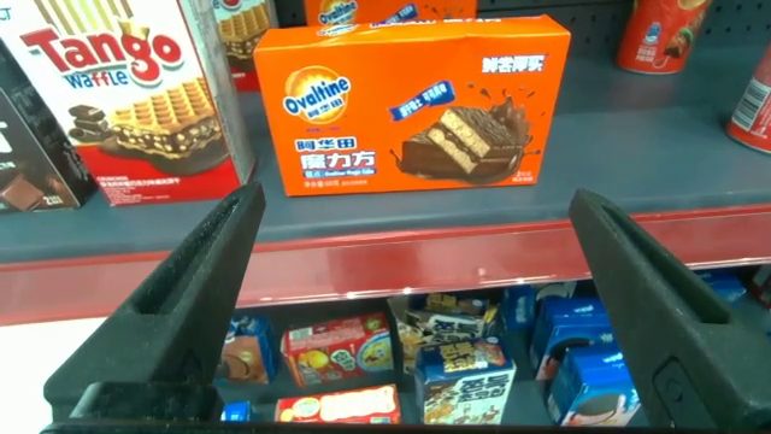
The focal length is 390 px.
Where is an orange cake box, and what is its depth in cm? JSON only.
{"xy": [411, 103], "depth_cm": 23.6}
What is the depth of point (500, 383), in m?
0.467
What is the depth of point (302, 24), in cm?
46.3
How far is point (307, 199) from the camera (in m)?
0.275
